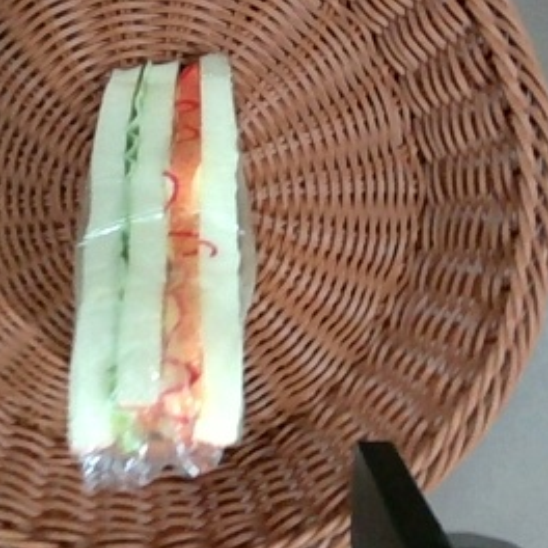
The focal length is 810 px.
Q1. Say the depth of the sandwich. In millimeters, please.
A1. Roughly 245 mm.

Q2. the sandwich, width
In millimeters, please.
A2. Roughly 54 mm.

